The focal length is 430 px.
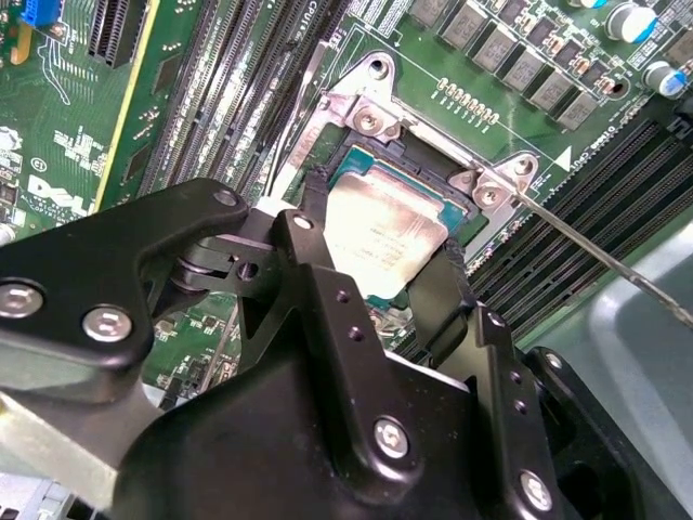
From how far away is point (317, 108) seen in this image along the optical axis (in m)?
0.13

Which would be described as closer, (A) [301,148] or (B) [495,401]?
(B) [495,401]

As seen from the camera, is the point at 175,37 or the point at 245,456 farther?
the point at 175,37

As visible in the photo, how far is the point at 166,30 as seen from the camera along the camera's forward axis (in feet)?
0.32

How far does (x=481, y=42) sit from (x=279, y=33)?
0.05m

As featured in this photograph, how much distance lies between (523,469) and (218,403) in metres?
0.05

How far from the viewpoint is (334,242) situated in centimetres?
14.8

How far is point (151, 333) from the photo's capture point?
0.210 feet

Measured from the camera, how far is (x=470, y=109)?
5.07 inches

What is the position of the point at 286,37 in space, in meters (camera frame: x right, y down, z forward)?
(-0.016, -0.061, 0.118)

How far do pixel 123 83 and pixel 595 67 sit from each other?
13.8 cm

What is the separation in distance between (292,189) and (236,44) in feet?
0.15

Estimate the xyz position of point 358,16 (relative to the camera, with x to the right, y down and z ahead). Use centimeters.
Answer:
(0.4, -6.5, 11.5)

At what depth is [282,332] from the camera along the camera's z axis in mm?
89

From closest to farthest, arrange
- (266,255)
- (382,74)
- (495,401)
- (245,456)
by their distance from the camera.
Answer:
(245,456) → (495,401) → (266,255) → (382,74)

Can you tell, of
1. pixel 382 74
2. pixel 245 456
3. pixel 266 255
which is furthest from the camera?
pixel 382 74

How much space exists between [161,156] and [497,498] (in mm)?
131

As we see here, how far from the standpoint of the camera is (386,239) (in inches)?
5.78

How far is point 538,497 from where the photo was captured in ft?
0.21

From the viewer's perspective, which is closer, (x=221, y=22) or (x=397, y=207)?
(x=221, y=22)

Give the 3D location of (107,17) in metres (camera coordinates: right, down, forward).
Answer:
(-0.062, -0.062, 0.110)

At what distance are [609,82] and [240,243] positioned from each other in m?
0.11

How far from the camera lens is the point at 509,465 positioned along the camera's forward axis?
6.8 cm
